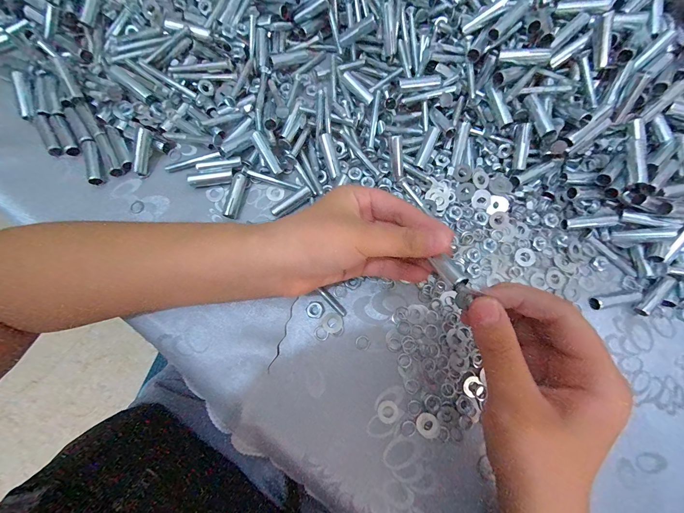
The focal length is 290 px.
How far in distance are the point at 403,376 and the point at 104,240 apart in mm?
236

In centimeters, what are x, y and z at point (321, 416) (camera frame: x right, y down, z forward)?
(-1.6, 12.4, 22.4)

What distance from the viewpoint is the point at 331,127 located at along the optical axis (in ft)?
0.86

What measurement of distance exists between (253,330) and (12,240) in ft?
0.55

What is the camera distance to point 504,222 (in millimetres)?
258

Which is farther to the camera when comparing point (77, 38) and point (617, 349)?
point (77, 38)

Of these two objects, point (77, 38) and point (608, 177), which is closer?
point (608, 177)

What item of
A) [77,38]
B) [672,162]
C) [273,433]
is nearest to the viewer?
[273,433]

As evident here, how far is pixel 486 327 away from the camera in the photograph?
0.15 metres

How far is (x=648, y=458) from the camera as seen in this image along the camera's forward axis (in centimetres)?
22.7

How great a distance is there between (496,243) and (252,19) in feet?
1.02

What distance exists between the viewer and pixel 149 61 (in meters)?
0.27

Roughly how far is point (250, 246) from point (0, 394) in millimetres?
1135

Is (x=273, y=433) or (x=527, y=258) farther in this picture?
(x=527, y=258)

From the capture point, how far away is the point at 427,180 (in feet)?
0.87

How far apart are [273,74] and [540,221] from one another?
290 millimetres

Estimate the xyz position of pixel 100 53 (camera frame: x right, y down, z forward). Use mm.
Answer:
(-222, -187, 266)

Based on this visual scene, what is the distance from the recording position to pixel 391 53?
0.916 ft

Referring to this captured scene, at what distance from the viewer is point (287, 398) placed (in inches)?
8.87

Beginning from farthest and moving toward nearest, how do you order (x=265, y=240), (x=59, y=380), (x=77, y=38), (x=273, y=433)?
(x=59, y=380)
(x=77, y=38)
(x=273, y=433)
(x=265, y=240)

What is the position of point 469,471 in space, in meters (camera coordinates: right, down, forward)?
(0.096, 0.161, 0.217)

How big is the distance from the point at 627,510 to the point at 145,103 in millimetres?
516

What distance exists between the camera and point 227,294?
200 millimetres
